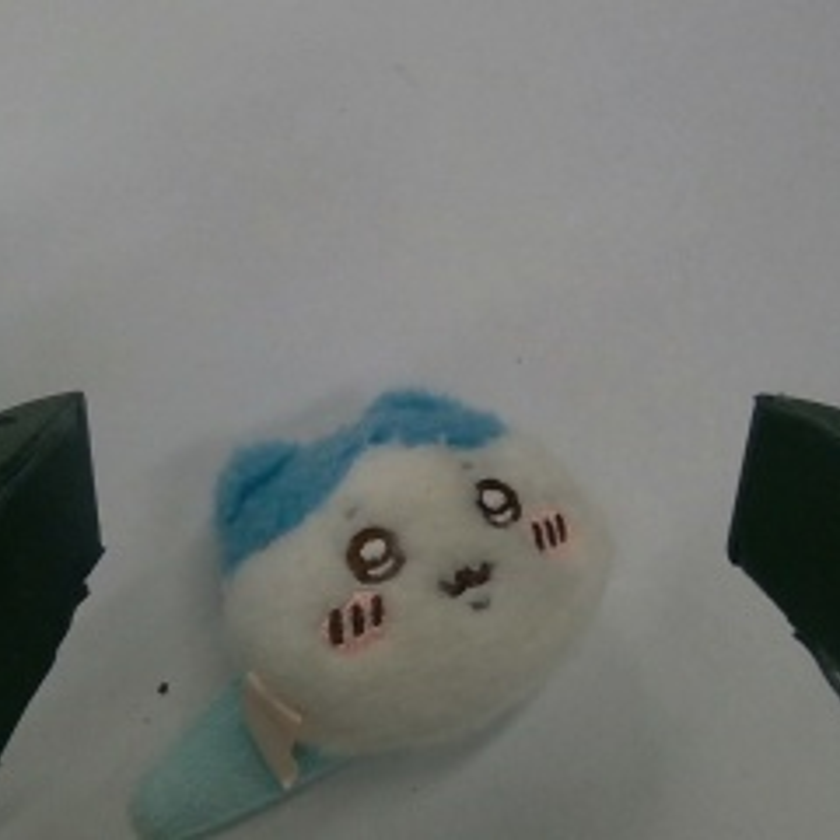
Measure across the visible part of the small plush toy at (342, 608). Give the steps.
Physical size ≈ 4.9 cm
Edges: (279, 444), (396, 747)
Apparent size = √((396 - 279)² + (747 - 444)²) = 325 px
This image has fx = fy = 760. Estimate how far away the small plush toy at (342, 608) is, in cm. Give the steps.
Distance = focal length · physical size / apparent size = 760 · 4.9 / 325 = 11.5 cm
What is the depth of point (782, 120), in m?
0.203
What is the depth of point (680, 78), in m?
0.203
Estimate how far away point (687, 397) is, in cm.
16.4
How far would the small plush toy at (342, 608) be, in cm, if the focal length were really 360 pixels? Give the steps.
Distance = focal length · physical size / apparent size = 360 · 4.9 / 325 = 5.4 cm
